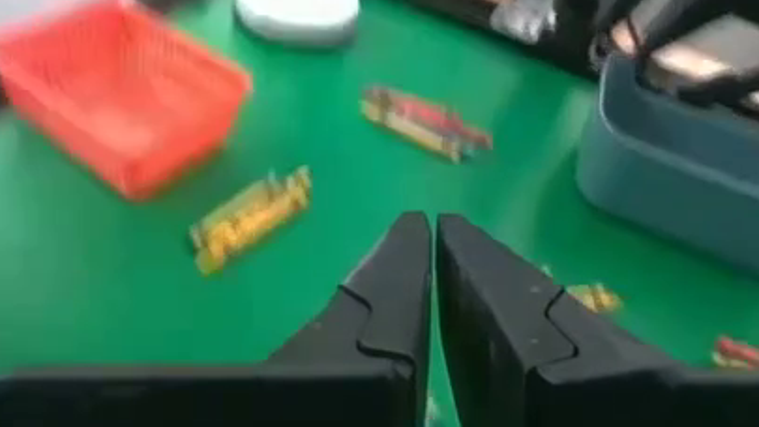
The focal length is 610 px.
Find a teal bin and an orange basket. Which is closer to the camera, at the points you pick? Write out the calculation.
Teal bin: pixel (744, 190), depth ~ 42.5 cm
Orange basket: pixel (117, 83), depth ~ 48.3 cm
Depths: 42.5 < 48.3
Closer to the camera: teal bin
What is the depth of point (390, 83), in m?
0.568
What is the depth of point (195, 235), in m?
0.387
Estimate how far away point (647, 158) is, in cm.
43.7
